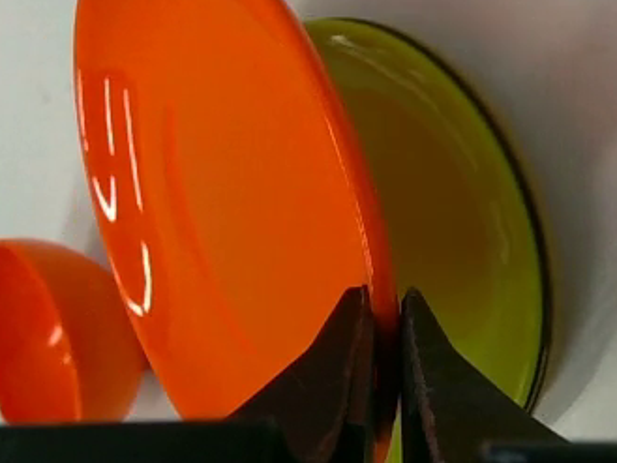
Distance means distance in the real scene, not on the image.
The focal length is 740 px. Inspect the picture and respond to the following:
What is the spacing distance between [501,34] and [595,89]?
31 mm

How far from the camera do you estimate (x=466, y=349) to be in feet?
0.63

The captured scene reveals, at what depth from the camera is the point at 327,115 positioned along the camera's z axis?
0.407 ft

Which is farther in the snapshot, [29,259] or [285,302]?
[29,259]

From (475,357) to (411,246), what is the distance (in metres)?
0.03

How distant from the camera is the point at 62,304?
0.32m

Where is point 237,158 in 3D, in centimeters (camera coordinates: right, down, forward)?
(-1.8, -2.0, 19.9)

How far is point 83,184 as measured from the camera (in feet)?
1.31

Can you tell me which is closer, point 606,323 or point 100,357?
point 606,323

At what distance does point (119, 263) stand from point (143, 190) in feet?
0.10

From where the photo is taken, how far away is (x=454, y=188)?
186mm

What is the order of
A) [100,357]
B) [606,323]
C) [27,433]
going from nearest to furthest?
[27,433]
[606,323]
[100,357]

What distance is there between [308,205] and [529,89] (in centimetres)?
6.8

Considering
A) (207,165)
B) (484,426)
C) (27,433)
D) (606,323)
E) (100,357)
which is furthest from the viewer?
(100,357)

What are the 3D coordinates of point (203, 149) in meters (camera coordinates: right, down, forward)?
(-0.029, -0.023, 0.211)

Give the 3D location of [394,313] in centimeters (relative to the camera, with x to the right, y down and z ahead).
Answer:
(1.5, 1.4, 13.0)

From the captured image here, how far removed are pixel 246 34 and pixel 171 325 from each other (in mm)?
106

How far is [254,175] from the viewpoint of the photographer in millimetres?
195

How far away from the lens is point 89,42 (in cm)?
22.3

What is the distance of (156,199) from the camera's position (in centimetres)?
23.7

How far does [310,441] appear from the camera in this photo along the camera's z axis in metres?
0.08

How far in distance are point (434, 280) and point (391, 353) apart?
0.232ft

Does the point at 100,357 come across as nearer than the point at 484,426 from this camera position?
No
